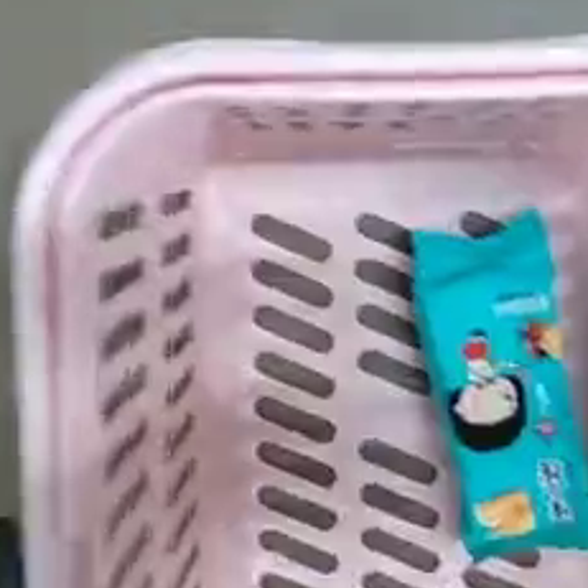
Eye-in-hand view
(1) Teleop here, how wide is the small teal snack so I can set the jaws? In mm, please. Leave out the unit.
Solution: 48
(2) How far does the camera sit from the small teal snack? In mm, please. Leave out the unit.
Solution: 366
